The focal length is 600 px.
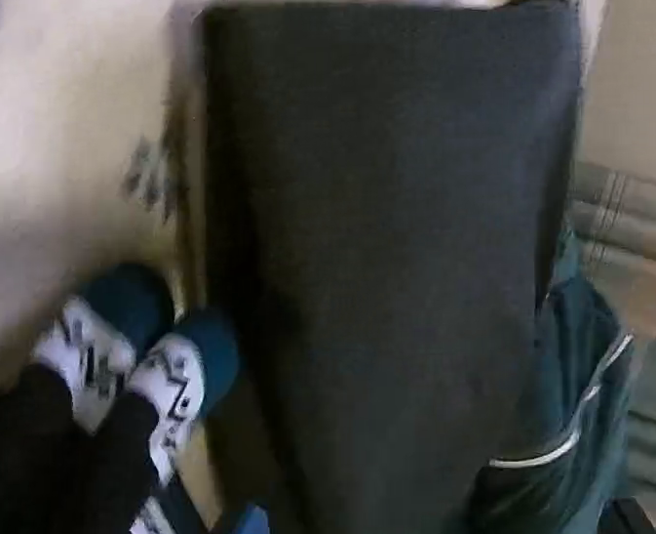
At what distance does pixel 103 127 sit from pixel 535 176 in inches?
8.81

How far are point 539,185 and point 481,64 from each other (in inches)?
3.85

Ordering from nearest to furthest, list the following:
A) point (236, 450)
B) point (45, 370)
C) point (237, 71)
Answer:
1. point (45, 370)
2. point (237, 71)
3. point (236, 450)

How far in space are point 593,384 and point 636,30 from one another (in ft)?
2.963

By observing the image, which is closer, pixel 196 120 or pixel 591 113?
pixel 196 120

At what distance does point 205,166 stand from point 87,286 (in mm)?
57

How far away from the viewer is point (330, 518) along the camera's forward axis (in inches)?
8.85

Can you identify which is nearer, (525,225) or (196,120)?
(196,120)

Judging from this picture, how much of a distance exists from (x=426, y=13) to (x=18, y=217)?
0.155 meters

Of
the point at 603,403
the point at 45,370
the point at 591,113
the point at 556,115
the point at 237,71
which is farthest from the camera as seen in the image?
the point at 591,113

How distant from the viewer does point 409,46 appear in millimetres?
203

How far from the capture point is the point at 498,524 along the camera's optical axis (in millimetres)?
591

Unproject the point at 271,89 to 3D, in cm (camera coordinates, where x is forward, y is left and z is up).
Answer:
(17.6, 1.8, 5.4)

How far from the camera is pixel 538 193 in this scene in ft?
1.018

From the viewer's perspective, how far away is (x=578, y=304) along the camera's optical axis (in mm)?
735

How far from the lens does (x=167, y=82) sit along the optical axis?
16.9 centimetres

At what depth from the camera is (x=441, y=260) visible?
0.803 ft

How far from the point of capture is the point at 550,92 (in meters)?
0.282

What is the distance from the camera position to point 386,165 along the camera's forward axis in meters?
0.206

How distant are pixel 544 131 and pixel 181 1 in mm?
200

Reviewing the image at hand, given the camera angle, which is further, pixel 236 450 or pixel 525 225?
pixel 525 225

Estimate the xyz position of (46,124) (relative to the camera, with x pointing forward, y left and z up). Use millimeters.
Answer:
(134, 70, 36)

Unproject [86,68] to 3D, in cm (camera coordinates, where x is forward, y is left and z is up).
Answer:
(13.9, 6.3, 5.1)
